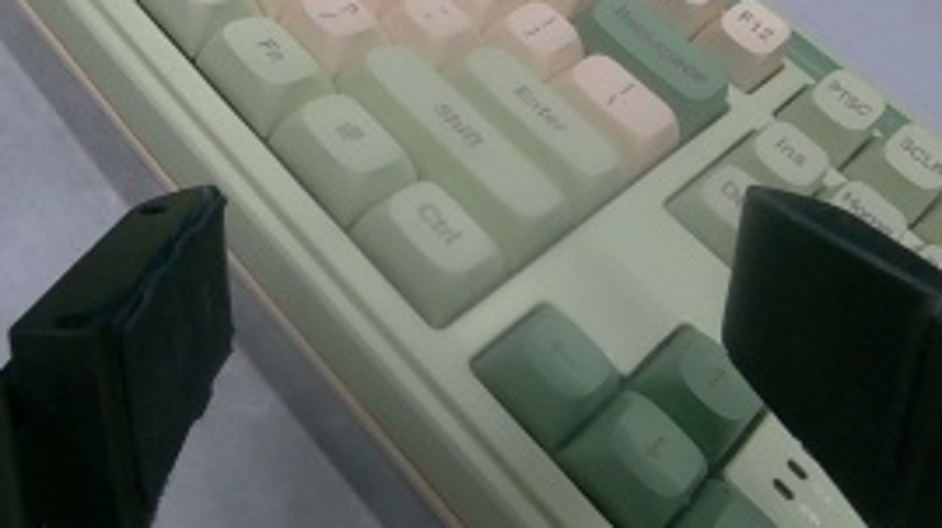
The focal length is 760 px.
### The Ctrl key located at (418,236): how wide? Give it in m.
0.022

### Estimate how far from the lens the keyboard is. Give it in m.
0.159

### How far apart are the keyboard located at (386,29) and the Ctrl key located at (418,236) in real space, point to point? Give it in m.
0.054

